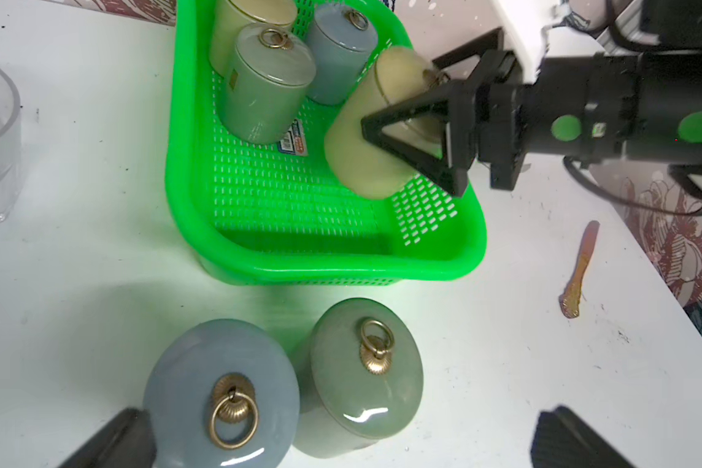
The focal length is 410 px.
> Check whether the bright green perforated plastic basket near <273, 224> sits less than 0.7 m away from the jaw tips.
yes
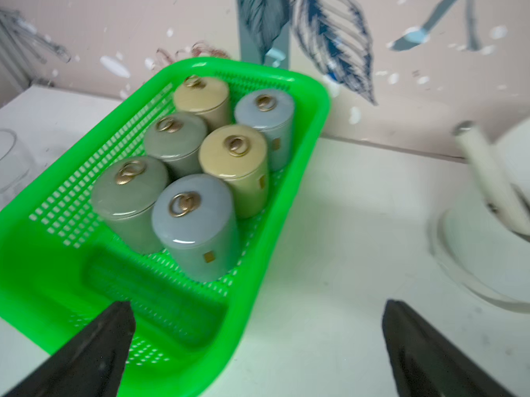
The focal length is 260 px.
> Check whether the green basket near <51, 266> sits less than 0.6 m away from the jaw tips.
yes
